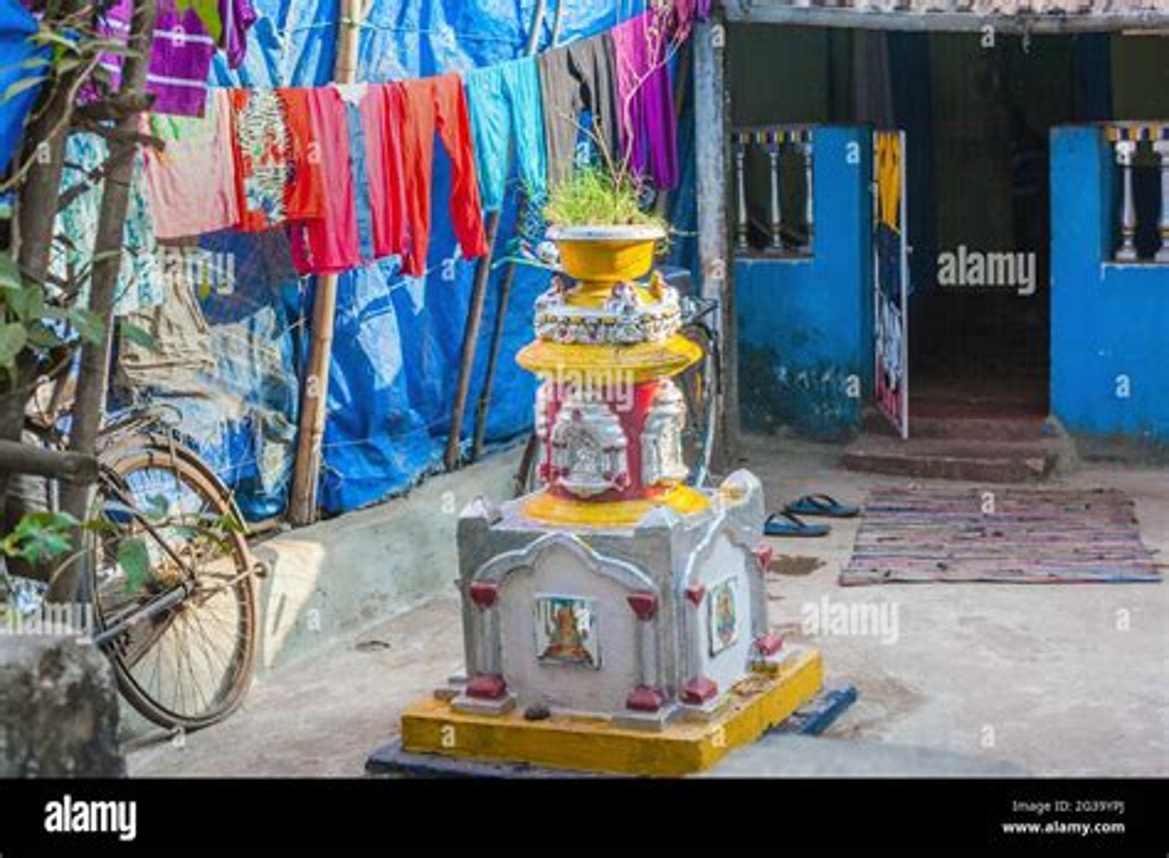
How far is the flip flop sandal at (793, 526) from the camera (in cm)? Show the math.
Opposite edges: (764, 525), (831, 527)
Actual span ≈ 35.1 cm
Span in the image = √((831 - 764)² + (527 - 525)²) = 67 px
Focal length ≈ 2080 px
Depth = focal length · actual span / span in the image = 2080 · 35.1 / 67 = 1089.7 cm
